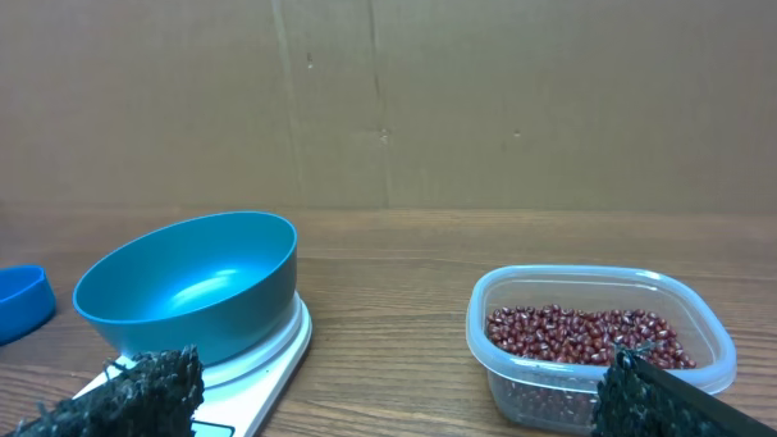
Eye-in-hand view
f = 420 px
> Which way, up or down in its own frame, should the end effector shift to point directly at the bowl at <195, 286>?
down
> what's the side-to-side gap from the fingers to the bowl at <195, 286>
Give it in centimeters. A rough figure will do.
left by 20
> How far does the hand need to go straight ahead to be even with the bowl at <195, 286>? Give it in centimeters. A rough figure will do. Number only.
26
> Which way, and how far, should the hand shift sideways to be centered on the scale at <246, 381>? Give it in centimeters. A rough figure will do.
left by 12
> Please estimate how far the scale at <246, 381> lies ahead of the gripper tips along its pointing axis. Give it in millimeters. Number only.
161
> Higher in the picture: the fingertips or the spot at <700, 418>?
the fingertips
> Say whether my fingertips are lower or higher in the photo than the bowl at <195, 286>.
lower
